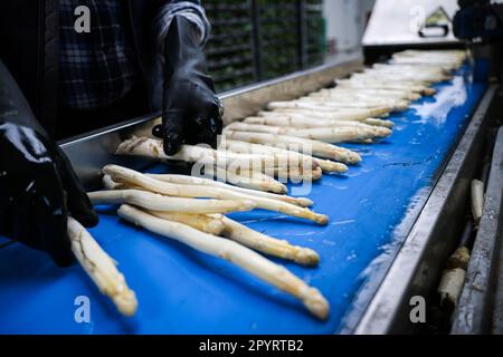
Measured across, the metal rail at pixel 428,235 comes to 44 mm.
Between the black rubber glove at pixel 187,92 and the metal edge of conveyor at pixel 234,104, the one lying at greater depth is the metal edge of conveyor.
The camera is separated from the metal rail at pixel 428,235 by 630 mm.
